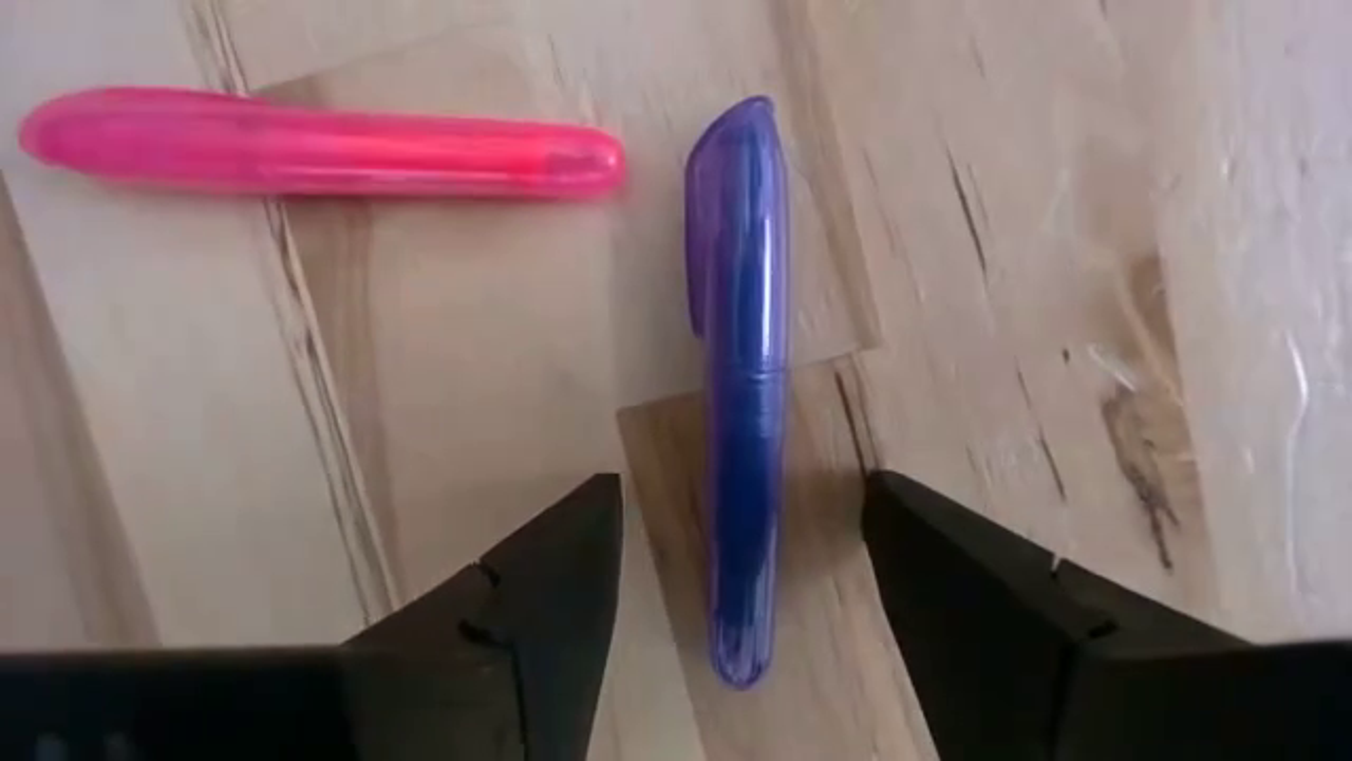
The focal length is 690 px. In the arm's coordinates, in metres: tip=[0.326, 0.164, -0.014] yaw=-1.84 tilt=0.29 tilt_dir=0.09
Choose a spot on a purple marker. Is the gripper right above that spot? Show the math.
Purple marker: at (738, 381)
Going straight down, the gripper lands at: (755, 497)
Offset right in the picture ≈ -0.002 m
Offset up in the picture ≈ 0.020 m
Picture right, in the arm's axes = (cos(yaw), sin(yaw)) = (cos(-1.84), sin(-1.84)) = (-0.266, -0.964)
Picture up, in the arm's axes = (-sin(yaw), cos(yaw)) = (0.964, -0.266)
Move = offset right × picture right + offset up × picture up = -0.002 × (-0.266, -0.964) + 0.020 × (0.964, -0.266) = (0.020, -0.003) m
Target = tip + move = (0.326, 0.164) + (0.020, -0.003) = (0.346, 0.161) m
Distance to move = √(0.020² + (-0.003)²) = 0.02022 m
Lined up (within 0.02 m)? 0.02022 ≥ 0.02, so no
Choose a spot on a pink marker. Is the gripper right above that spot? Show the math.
Pink marker: at (317, 144)
Going straight down, the gripper lands at: (755, 497)
Offset right in the picture ≈ -0.061 m
Offset up in the picture ≈ 0.053 m
Picture right, in the arm's axes = (cos(yaw), sin(yaw)) = (cos(-1.84), sin(-1.84)) = (-0.266, -0.964)
Picture up, in the arm's axes = (-sin(yaw), cos(yaw)) = (0.964, -0.266)
Move = offset right × picture right + offset up × picture up = -0.061 × (-0.266, -0.964) + 0.053 × (0.964, -0.266) = (0.067, 0.045) m
Target = tip + move = (0.326, 0.164) + (0.067, 0.045) = (0.393, 0.209) m
Distance to move = √(0.067² + 0.045²) = 0.081 m
Lined up (within 0.02 m)? 0.081 ≥ 0.02, so no
